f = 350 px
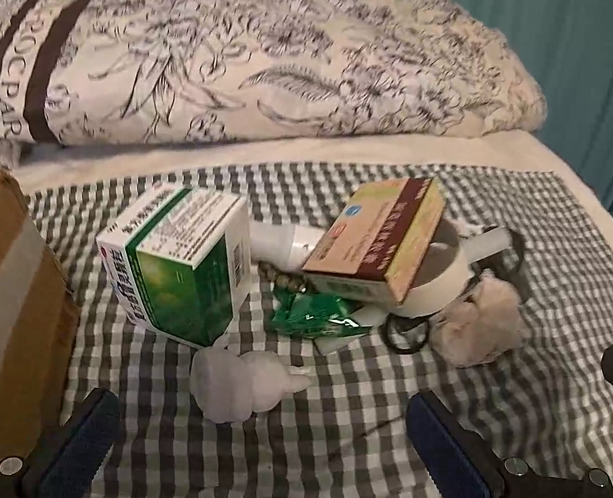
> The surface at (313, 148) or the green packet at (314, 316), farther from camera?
the surface at (313, 148)
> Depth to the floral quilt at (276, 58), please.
around 417 mm
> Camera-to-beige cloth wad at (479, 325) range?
around 254 mm
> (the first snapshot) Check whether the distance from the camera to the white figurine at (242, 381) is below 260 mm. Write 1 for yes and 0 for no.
1
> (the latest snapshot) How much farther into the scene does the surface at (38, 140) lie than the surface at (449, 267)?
around 143 mm
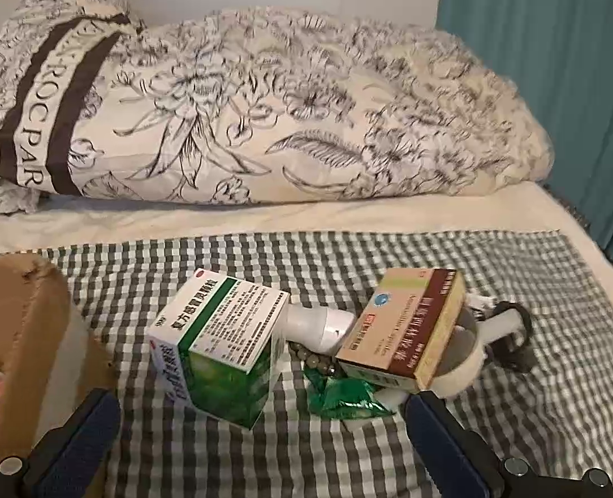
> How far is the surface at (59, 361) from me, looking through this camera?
around 157 mm
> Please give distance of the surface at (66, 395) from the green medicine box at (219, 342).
around 104 mm
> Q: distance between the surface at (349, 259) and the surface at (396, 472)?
around 253 mm
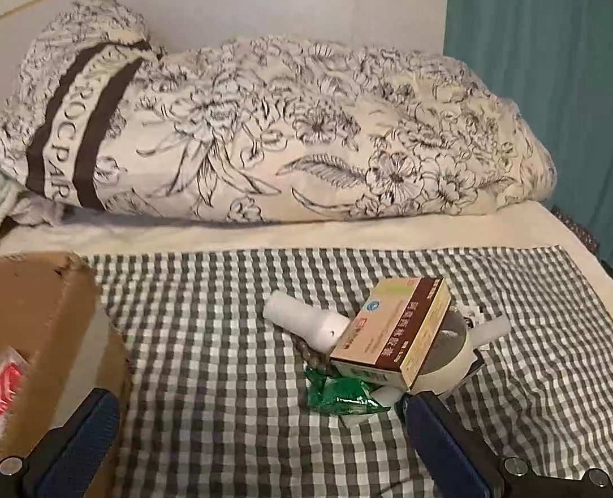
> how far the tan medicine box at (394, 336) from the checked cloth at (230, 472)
around 170 mm
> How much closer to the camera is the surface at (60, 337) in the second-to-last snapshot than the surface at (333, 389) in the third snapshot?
112 mm
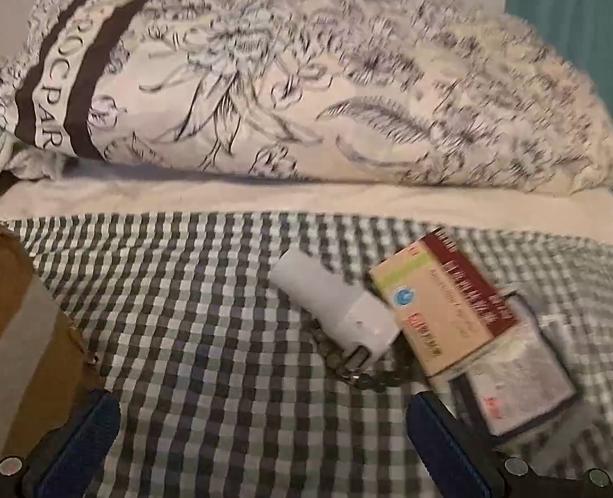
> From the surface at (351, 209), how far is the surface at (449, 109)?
around 187 mm
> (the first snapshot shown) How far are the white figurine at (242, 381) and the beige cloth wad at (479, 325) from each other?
around 191 mm
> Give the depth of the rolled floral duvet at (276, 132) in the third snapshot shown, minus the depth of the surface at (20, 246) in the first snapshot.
328 mm
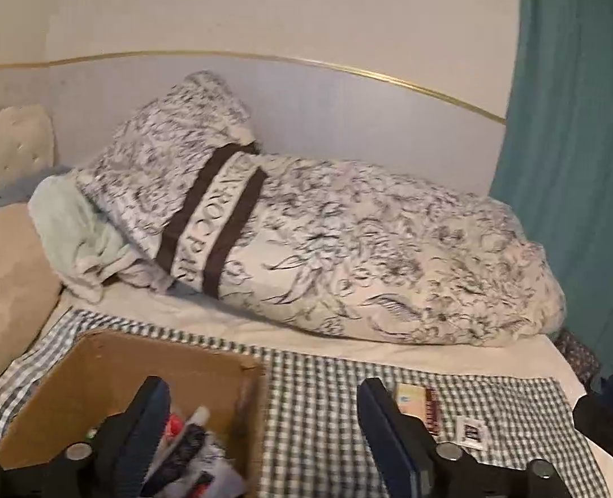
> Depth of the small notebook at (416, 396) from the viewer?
around 516 mm
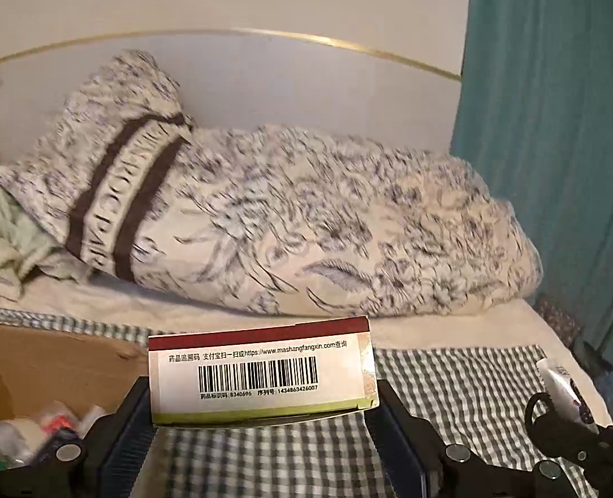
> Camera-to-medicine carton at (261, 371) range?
around 99 mm
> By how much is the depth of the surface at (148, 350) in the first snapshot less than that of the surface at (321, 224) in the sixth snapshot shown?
368 mm
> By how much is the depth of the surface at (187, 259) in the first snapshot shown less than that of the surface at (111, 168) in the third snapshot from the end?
281 mm
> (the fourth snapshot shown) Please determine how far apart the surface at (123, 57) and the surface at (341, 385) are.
around 411 mm
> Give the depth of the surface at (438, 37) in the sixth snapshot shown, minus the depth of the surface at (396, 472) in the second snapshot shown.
861 mm
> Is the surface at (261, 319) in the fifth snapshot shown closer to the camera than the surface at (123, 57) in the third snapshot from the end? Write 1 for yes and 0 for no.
0
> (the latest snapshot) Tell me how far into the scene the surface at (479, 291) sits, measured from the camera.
around 678 mm
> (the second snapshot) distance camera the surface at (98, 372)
around 208 mm
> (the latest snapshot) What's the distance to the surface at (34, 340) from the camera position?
around 250 mm
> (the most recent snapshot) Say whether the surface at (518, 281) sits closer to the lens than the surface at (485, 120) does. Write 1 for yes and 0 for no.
1
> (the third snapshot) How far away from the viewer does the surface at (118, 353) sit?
around 250 mm
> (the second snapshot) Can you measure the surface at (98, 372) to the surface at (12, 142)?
around 367 mm
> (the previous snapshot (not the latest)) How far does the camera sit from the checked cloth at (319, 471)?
around 388 mm
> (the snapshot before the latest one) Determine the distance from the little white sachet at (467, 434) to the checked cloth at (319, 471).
around 271 mm
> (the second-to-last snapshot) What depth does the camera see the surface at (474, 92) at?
around 1183 mm
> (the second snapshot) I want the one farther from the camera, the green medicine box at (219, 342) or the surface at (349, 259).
the surface at (349, 259)
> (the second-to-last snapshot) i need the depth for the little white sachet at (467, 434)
around 478 mm
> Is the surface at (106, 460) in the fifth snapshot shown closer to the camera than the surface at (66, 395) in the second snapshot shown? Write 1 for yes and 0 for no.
1
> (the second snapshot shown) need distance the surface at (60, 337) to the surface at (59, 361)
around 15 mm
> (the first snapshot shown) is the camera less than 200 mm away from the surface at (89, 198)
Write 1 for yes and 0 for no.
0
